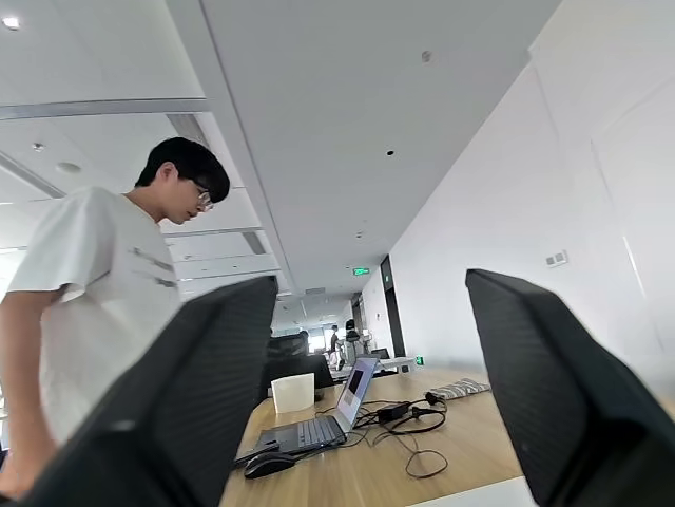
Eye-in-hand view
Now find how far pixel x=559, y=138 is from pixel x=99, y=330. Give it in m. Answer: 1.683 metres.
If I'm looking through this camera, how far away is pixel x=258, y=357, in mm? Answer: 86 millimetres.
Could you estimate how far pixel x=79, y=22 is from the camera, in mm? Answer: 1129 millimetres.
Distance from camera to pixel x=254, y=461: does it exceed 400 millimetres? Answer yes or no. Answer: Yes.
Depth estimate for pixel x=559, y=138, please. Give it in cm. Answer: 132.3 centimetres.
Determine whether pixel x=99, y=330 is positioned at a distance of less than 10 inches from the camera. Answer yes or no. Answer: No.
